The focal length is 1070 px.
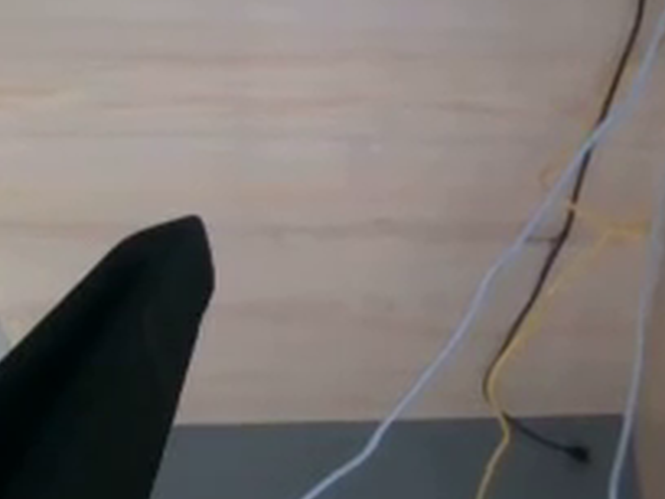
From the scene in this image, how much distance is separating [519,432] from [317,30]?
0.539 m

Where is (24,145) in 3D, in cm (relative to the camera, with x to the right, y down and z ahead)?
(-26.1, -8.8, 105.0)

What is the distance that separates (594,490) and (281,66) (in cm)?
57.4

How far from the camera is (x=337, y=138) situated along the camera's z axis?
39.72 inches

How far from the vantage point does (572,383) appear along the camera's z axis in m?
1.207

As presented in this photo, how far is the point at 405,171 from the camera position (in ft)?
3.374

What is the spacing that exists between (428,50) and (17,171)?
0.395 m

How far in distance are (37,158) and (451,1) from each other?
0.406m

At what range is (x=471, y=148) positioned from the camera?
3.284ft

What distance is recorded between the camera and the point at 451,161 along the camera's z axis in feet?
3.323

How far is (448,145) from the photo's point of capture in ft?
3.283

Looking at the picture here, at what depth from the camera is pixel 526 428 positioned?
1.236 metres

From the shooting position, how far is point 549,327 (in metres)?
1.148

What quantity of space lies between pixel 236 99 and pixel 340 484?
461 millimetres

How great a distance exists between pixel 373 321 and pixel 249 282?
133 millimetres

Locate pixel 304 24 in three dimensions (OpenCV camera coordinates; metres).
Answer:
(-0.018, -0.180, 0.930)

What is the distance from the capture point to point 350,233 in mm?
1090

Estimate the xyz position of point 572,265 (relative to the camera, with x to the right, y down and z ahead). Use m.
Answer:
(0.241, 0.019, 1.081)
